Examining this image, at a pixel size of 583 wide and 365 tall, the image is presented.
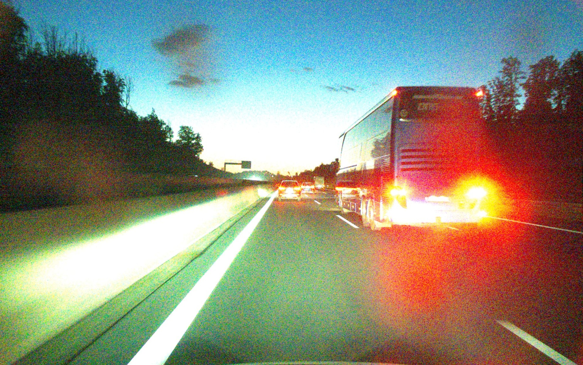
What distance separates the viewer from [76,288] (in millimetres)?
5587

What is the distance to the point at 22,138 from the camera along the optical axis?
5601 centimetres

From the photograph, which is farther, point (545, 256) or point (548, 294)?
point (545, 256)

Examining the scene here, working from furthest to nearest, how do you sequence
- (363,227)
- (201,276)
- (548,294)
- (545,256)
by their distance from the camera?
1. (363,227)
2. (545,256)
3. (201,276)
4. (548,294)

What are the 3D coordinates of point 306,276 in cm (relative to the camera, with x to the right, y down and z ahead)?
(17, 146, 780)

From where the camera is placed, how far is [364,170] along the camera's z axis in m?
17.6

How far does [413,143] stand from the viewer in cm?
1192

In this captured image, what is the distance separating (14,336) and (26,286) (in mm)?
541

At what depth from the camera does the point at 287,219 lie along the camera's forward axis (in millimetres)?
19006

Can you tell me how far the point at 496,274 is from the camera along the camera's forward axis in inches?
328

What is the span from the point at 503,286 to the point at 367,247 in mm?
4480

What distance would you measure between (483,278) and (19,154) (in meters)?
52.6

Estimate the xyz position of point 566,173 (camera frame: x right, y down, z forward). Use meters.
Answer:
(39.47, -0.84, 71.73)

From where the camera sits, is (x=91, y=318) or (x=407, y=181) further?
(x=407, y=181)

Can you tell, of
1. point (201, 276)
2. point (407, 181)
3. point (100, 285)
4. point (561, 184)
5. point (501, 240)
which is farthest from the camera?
point (561, 184)

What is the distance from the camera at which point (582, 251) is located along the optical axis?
11.3 meters

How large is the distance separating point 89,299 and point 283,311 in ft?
7.41

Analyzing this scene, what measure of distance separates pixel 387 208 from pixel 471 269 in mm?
5135

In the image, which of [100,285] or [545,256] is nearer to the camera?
[100,285]

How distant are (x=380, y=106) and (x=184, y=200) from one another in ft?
22.8

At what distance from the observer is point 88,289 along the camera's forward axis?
19.0 ft

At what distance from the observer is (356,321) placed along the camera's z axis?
5388 millimetres

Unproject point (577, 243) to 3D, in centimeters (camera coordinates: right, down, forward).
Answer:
(735, 158, 1283)
